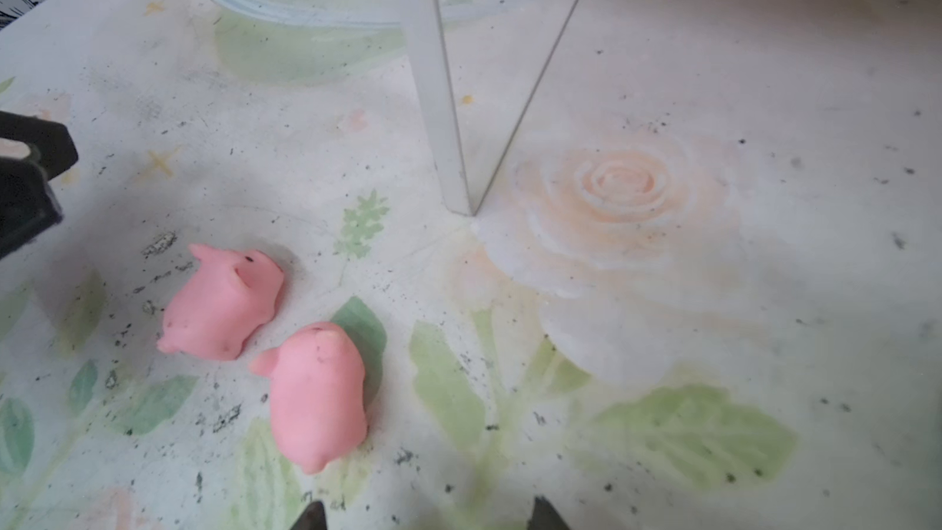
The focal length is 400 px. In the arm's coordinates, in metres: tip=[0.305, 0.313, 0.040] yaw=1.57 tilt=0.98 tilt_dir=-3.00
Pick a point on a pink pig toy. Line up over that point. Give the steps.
Pink pig toy: pixel (224, 304)
Going straight down, the gripper lands at: (444, 523)
Error right in the image ≈ -0.075 m
Error up in the image ≈ 0.067 m
Image right, in the arm's axes = (cos(yaw), sin(yaw)) = (cos(1.57), sin(1.57)) = (0.001, 1.000)
Image up, in the arm's axes = (-sin(yaw), cos(yaw)) = (-1.000, 0.001)
Move = error right * image right + error up * image up = -0.075 * (0.001, 1.000) + 0.067 * (-1.000, 0.001) = (-0.067, -0.075) m
New position = tip + move = (0.305, 0.313) + (-0.067, -0.075) = (0.238, 0.238) m
Length of the move = sqrt((-0.067)^2 + (-0.075)^2) = 0.101 m
Lined up already (within 0.02 m)? 0.101 >= 0.02, so no
